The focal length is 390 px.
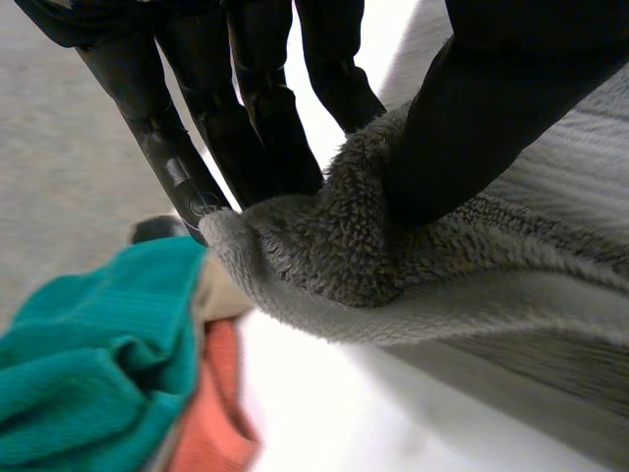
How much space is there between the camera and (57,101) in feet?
1.779

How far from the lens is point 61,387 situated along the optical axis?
240mm

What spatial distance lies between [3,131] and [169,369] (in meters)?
0.463

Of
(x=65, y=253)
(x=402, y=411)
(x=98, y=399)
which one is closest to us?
(x=402, y=411)

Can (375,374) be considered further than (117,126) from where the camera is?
No

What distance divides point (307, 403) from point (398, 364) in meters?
0.068

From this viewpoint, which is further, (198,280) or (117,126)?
(117,126)

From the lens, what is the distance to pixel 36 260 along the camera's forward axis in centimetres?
56.5

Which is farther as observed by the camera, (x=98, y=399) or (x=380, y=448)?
(x=98, y=399)

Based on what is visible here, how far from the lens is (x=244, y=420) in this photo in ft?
0.881

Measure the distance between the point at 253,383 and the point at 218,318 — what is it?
62mm

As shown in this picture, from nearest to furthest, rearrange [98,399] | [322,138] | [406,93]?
1. [98,399]
2. [406,93]
3. [322,138]

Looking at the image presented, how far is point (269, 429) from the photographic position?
25.1 centimetres

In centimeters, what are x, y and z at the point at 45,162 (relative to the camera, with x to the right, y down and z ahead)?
(-38.7, -11.0, 54.9)

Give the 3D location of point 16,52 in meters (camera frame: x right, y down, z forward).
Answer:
(-0.398, -0.248, 0.509)

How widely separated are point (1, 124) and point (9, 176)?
0.227ft

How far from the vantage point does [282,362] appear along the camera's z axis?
27.3cm

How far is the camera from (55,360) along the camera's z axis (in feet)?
0.801

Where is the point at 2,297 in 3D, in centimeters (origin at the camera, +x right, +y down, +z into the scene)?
(-45.1, 8.4, 55.1)

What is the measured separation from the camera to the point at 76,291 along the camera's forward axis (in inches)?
14.87

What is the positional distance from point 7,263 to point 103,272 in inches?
11.19

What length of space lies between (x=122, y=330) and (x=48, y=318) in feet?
0.459

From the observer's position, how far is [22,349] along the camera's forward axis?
0.883 feet
